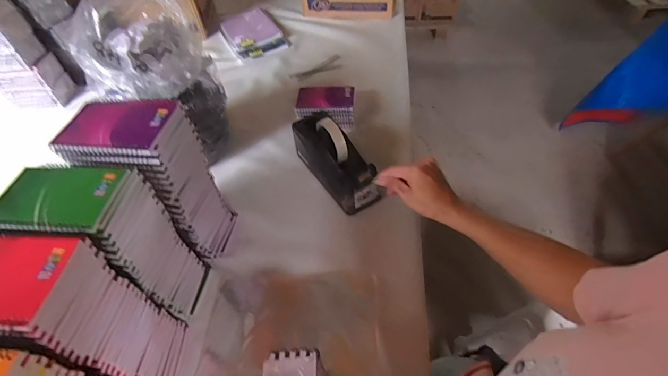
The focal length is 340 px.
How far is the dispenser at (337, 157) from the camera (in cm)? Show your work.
Opposite edges: (299, 119), (371, 205)
True size ~ 20.9 cm
Apparent size = sqrt((371 - 299)**2 + (205 - 119)**2) = 112 px
Distance = focal length * true size / apparent size = 340 * 20.9 / 112 = 63.4 cm
